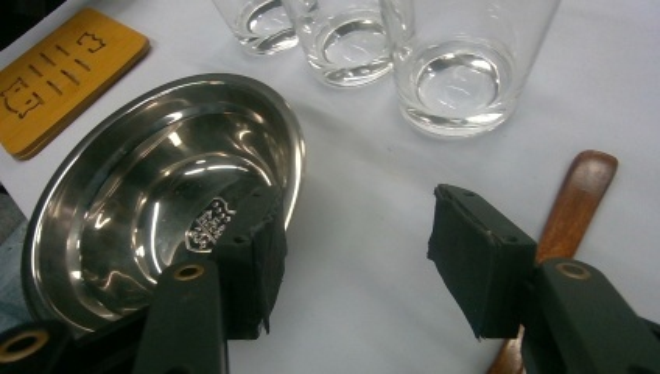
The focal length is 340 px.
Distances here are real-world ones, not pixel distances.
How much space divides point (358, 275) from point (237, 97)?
0.106 m

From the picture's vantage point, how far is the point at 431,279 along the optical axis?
0.481 feet

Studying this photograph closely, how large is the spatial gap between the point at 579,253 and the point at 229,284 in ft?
0.459

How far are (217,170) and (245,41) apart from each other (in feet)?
0.362

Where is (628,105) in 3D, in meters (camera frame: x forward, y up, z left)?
(0.163, 0.040, -0.145)

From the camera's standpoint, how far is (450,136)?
176mm

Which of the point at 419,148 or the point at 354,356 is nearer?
the point at 354,356

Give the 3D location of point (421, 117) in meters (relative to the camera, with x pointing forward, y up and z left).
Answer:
(0.178, 0.037, -0.048)

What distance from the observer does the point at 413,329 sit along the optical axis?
139mm

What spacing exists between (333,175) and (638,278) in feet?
0.444

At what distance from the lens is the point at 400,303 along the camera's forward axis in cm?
14.5

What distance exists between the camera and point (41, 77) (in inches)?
11.86

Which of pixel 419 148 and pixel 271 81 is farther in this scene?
pixel 271 81

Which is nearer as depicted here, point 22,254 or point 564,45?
point 22,254

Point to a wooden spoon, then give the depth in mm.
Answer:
(572, 206), 142 mm

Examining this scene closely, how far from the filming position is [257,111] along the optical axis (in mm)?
168

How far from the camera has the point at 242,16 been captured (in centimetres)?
24.6

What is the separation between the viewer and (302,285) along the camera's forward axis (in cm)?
15.9
